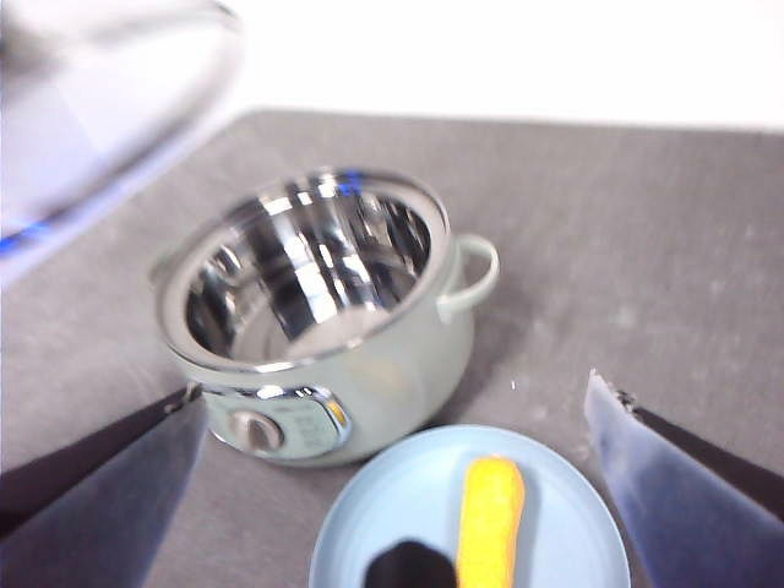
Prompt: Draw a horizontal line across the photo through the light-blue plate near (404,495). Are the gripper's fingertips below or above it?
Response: In the photo, the gripper's fingertips are above the light-blue plate near (404,495).

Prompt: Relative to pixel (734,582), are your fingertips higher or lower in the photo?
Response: In the photo, the fingertips appear higher than pixel (734,582).

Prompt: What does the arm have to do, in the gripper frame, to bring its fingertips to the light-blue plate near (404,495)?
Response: The hand-frame displacement from the fingertips to the light-blue plate near (404,495) is 0.003 m to the right, 0.213 m down and 0.209 m forward.

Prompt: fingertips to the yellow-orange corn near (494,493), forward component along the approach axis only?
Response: 0.175 m from the fingertips.

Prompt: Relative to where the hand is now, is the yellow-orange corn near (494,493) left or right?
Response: From what I can see, right.

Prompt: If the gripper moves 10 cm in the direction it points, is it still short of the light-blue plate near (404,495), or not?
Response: Yes.

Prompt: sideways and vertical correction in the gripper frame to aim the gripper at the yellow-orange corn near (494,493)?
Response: Go 0.061 m to the right and 0.181 m down.

